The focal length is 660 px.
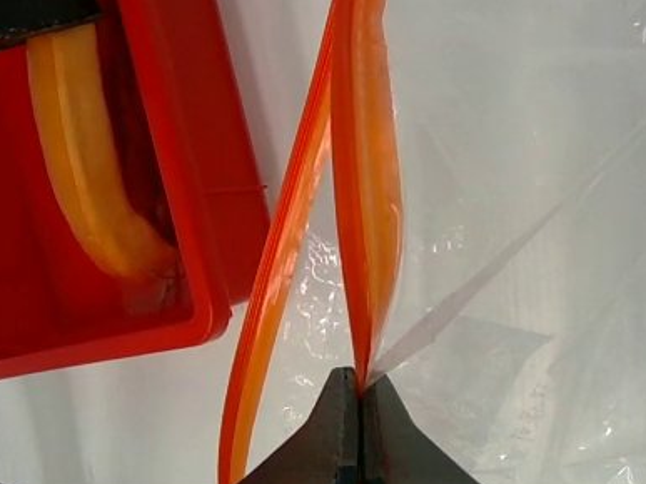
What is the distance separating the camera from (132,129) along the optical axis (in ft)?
1.248

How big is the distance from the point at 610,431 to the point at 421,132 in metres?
0.167

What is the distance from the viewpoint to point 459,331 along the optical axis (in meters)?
0.323

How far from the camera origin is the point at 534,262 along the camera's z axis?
0.971 ft

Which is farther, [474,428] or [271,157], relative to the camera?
[271,157]

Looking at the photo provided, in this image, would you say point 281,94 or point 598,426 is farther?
point 281,94

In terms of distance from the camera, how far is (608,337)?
0.279 m

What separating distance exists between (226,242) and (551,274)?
0.164m

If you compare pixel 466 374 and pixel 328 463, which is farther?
pixel 466 374

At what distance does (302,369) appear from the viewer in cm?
38.9

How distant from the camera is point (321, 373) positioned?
0.381 meters

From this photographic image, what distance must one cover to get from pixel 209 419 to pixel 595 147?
306mm

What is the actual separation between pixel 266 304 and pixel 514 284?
165 millimetres

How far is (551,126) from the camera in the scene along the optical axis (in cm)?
28.4

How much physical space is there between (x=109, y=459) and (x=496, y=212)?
389 millimetres

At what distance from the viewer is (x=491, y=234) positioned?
1.007 feet

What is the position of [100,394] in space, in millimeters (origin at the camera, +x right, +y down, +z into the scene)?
(-175, 122, 521)

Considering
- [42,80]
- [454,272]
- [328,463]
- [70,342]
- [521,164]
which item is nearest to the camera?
[328,463]

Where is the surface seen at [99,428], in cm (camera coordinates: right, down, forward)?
(-18.1, 15.1, 53.0)

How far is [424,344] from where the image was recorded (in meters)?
0.336

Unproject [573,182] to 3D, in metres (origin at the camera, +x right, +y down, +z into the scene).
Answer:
(0.109, -0.026, 0.281)

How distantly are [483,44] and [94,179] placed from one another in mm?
215

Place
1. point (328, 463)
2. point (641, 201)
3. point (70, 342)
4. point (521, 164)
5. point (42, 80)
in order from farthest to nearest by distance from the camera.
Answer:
point (70, 342), point (42, 80), point (521, 164), point (641, 201), point (328, 463)
